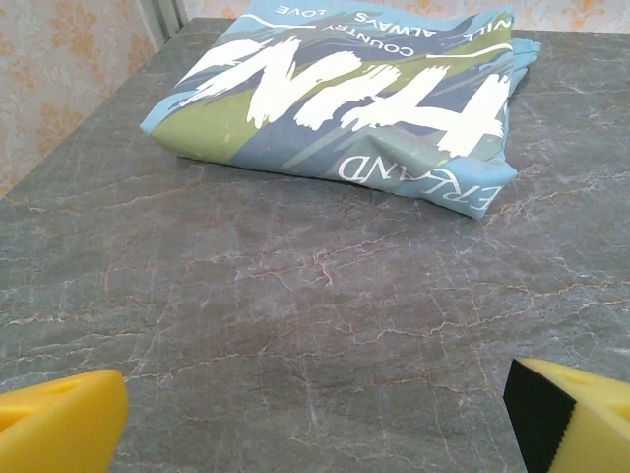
Query: How far from the camera would you say point (133, 20) is? Tell me briefly.
Result: Its depth is about 41.2 centimeters.
Query: What is the true 3D distance from point (166, 379) to point (197, 378)? Tell me briefly.
Result: I get 1.4 centimeters.
Query: Please identify which of point (181, 74) and point (197, 378) is nearest the camera. Tell me briefly.
Result: Point (197, 378), by the look of it.
Query: What is the distance between the camera and point (334, 314)? Tell me briefly.
Result: Around 18.4 centimeters.
Query: Is point (234, 392) less than 8.1 centimeters away from where the picture was taken? Reply YES or NO.
Result: NO.
Query: Guess how far point (205, 337) is from the lens. Tell me briefly.
Result: Roughly 18.2 centimeters from the viewpoint.
